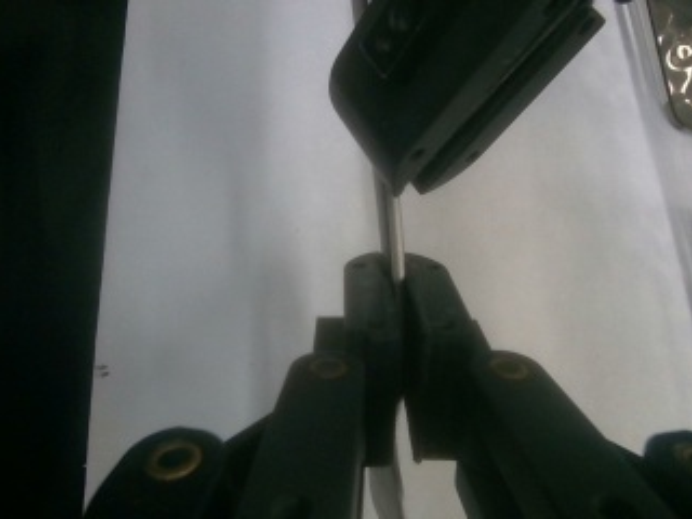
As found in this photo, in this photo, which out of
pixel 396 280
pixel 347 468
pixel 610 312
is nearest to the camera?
pixel 347 468

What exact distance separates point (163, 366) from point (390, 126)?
8.2 cm

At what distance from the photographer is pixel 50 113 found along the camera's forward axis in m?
0.122

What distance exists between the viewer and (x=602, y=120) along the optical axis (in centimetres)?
22.2

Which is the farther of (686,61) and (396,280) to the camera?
(686,61)

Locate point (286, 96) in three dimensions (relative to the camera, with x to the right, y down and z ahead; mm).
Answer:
(-19, -52, 151)

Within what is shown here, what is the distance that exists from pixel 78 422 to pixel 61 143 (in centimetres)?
7.0

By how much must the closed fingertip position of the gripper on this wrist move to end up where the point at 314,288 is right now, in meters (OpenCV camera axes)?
(-0.019, 0.002, 0.026)

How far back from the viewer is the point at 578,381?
173 millimetres

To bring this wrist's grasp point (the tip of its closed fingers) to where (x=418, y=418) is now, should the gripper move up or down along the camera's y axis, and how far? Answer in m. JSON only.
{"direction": "down", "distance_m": 0.020}

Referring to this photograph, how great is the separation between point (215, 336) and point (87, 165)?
0.055 meters

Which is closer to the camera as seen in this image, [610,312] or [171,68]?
[171,68]

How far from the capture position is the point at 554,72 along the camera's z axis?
0.074m

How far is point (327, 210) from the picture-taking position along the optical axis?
0.481ft

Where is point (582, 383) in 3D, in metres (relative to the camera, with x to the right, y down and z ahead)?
(0.088, 0.046, 0.174)

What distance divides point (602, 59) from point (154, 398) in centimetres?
25.2

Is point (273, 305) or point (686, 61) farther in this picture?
point (686, 61)

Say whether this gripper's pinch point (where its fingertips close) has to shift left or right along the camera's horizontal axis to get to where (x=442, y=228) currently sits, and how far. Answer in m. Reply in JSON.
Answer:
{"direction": "right", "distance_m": 0.024}

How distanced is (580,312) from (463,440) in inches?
5.18

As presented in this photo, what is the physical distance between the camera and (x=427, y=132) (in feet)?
0.230

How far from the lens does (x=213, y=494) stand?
0.051 m

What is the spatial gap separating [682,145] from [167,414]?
27.6 cm

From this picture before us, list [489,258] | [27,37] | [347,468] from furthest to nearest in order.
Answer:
1. [489,258]
2. [27,37]
3. [347,468]

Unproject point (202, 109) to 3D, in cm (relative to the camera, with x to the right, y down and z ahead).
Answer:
(-4.2, -4.4, 13.8)

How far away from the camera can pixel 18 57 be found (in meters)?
0.122

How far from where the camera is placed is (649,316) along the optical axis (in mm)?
200

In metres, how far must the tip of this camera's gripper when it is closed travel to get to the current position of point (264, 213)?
0.047
